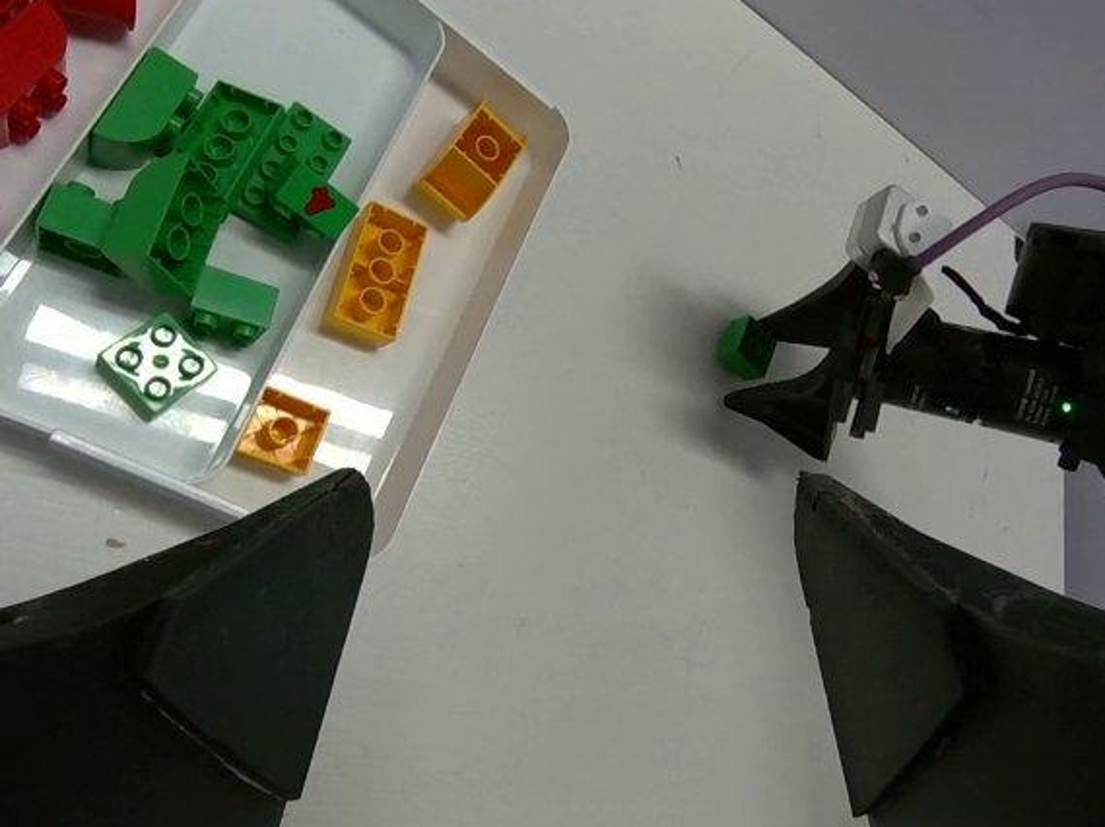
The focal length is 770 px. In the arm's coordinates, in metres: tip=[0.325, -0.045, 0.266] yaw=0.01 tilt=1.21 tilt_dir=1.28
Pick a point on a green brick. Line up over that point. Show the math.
Green brick: at (158, 365)
Where the gripper would land: (254, 536)
Offset right in the picture ≈ -0.050 m
Offset up in the picture ≈ 0.066 m
Picture right, in the arm's axes = (cos(yaw), sin(yaw)) = (cos(0.01), sin(0.01)) = (1.000, 0.010)
Picture up, in the arm's axes = (-sin(yaw), cos(yaw)) = (-0.010, 1.000)
Move = offset right × picture right + offset up × picture up = -0.050 × (1.000, 0.010) + 0.066 × (-0.010, 1.000) = (-0.051, 0.066) m
Goal = tip + move = (0.325, -0.045) + (-0.051, 0.066) = (0.274, 0.021) m
Distance to move = √((-0.051)² + 0.066²) = 0.083 m
Already lined up (within 0.02 m)? 0.083 ≥ 0.02, so no
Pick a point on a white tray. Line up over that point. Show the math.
White tray: at (292, 18)
Where the gripper would land: (254, 536)
Offset right in the picture ≈ -0.012 m (measured parallel to the ground, though from here the point appears right of the landing spot)
Offset up in the picture ≈ 0.257 m
Picture right, in the arm's axes = (cos(yaw), sin(yaw)) = (cos(0.01), sin(0.01)) = (1.000, 0.010)
Picture up, in the arm's axes = (-sin(yaw), cos(yaw)) = (-0.010, 1.000)
Move = offset right × picture right + offset up × picture up = -0.012 × (1.000, 0.010) + 0.257 × (-0.010, 1.000) = (-0.015, 0.257) m
Goal = tip + move = (0.325, -0.045) + (-0.015, 0.257) = (0.310, 0.212) m
Distance to move = √((-0.015)² + 0.257²) = 0.257 m
Already lined up (within 0.02 m)? 0.257 ≥ 0.02, so no
